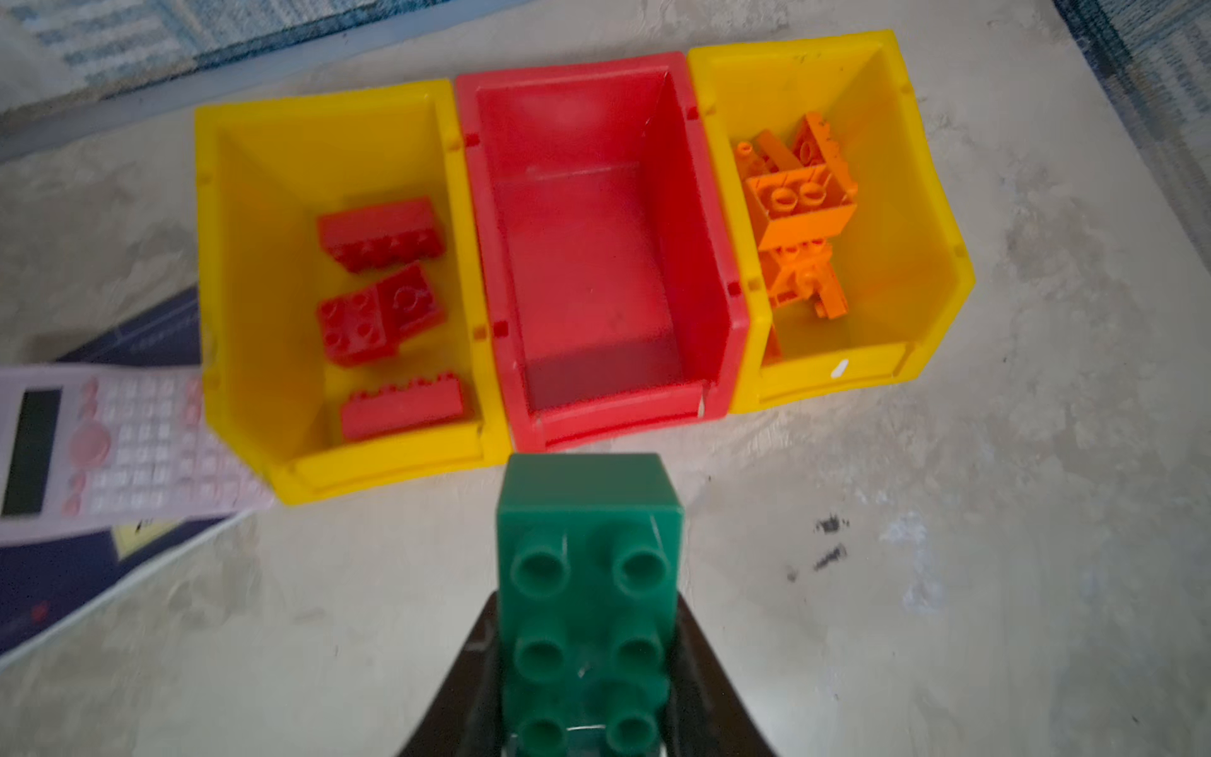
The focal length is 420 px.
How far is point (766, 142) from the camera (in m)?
0.275
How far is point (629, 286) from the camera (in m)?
0.277
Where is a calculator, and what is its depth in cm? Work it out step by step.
Location: (111, 453)
Opposite edges: (119, 368), (137, 521)
Size in pixels = √((137 − 119)² + (521 − 368)²) = 154 px
Physical size ≈ 7.8 cm
Depth = focal length × physical size / size in pixels = 420 × 7.8 / 154 = 21.3 cm
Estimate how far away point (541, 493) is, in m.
0.072
